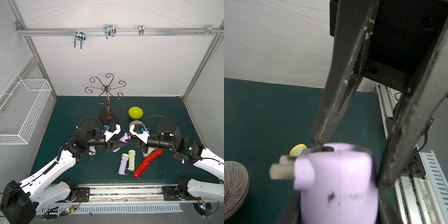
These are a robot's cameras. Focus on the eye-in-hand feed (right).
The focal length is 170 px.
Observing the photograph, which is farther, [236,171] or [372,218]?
[236,171]

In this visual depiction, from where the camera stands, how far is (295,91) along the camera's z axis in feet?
2.193

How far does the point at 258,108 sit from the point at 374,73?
545 millimetres

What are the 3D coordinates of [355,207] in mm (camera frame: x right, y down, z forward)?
(8, 37, 72)

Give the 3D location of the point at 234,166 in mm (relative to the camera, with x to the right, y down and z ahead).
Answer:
(-212, 106, 364)

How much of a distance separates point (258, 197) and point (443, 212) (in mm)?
387

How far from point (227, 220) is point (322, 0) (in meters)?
0.620

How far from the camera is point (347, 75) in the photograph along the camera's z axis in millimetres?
84

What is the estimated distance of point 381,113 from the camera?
0.597 meters

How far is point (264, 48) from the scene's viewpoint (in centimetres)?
69.7

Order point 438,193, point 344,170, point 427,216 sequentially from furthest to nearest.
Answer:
point 438,193 > point 427,216 > point 344,170

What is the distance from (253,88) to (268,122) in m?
0.209

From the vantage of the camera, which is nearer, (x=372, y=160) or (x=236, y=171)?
(x=372, y=160)

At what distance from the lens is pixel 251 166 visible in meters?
0.422

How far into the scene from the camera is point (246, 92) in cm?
65.1

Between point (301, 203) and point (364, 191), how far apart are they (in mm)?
30

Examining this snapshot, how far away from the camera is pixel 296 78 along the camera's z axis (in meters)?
0.765

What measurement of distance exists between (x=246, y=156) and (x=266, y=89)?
0.302 meters

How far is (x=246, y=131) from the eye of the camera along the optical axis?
1.655 ft

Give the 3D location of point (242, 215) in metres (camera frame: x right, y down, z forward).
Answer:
(-0.182, 0.187, 0.344)

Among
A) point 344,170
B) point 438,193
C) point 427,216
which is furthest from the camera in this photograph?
point 438,193

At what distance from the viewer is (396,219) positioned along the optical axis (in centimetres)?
7.3
